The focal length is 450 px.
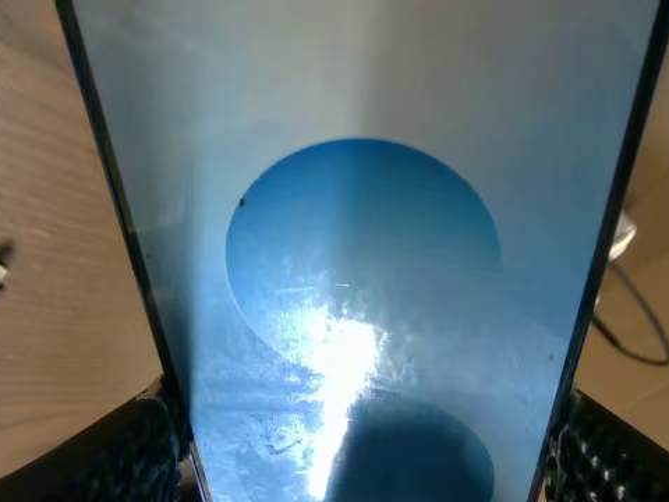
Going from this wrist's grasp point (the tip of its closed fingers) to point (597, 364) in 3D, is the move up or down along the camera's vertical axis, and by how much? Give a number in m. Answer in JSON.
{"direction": "down", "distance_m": 0.156}

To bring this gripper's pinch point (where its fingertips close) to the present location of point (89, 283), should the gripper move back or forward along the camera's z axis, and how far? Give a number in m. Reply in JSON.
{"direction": "forward", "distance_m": 0.081}

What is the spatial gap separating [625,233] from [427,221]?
37.9 cm

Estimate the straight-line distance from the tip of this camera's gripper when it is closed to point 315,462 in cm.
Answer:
1.6

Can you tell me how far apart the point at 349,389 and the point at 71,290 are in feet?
0.437

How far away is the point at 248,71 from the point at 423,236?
35mm

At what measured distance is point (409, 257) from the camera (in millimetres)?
74

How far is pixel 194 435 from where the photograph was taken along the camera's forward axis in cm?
9.7

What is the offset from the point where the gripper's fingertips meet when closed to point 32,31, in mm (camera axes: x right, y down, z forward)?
(-72, -81, 8)

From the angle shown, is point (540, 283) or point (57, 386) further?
point (57, 386)

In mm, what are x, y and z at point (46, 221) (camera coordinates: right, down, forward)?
(-87, -9, 144)

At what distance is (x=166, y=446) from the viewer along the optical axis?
94 mm

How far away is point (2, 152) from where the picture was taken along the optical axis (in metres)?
0.122

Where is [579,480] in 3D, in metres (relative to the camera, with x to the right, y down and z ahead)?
(0.047, 0.044, 0.083)

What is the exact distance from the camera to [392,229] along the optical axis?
0.235ft

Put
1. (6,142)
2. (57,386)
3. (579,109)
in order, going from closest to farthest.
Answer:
(579,109), (6,142), (57,386)

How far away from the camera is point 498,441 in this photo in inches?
3.50

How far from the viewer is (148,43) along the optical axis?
2.55 inches

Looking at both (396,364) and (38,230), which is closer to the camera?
(396,364)

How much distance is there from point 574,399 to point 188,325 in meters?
0.074

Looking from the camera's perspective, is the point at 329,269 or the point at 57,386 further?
the point at 57,386

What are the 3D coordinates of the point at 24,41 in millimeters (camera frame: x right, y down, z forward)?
(-67, -46, 103)

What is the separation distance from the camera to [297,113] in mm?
66

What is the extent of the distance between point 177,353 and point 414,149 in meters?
0.057

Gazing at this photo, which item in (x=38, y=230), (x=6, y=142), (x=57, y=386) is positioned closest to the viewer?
(x=6, y=142)

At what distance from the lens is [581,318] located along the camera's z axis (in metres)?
0.076
